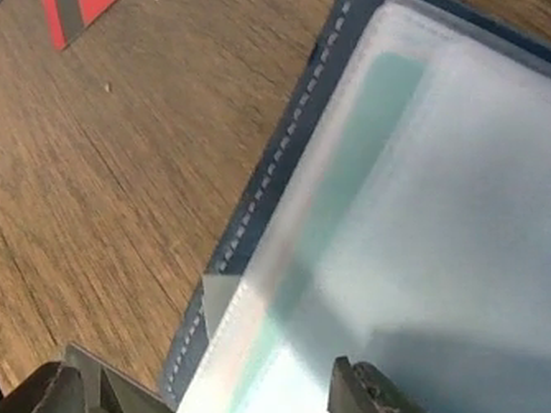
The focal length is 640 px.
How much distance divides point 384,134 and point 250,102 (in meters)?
0.044

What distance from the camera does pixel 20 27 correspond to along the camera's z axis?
190 mm

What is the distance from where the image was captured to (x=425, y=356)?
0.307 ft

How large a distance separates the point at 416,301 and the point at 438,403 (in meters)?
0.014

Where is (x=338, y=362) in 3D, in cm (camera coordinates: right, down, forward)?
(0.9, 2.3, 9.7)

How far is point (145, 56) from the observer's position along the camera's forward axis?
6.00 inches

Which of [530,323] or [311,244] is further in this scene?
[311,244]

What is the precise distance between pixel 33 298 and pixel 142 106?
0.082 meters

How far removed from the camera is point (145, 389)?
16.4 cm

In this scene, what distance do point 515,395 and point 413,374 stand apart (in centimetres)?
1.4

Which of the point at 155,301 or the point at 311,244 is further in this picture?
the point at 155,301

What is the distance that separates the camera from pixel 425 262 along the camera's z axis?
0.303ft

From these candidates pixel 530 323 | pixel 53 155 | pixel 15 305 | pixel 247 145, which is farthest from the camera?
pixel 15 305

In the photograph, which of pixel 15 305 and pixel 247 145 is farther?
pixel 15 305

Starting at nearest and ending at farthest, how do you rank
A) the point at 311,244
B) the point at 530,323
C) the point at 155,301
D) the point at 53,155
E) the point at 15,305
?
the point at 530,323, the point at 311,244, the point at 155,301, the point at 53,155, the point at 15,305

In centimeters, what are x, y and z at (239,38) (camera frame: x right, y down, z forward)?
(-0.8, -3.5, 13.2)

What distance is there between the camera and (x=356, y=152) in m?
0.099

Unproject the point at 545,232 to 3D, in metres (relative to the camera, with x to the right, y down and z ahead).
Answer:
(0.032, 0.003, 0.082)

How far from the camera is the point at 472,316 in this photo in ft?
0.292

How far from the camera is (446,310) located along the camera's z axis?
0.091 m

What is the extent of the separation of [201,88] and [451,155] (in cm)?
6.8

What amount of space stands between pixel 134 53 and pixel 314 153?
72 millimetres

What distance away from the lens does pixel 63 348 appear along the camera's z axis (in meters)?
0.189
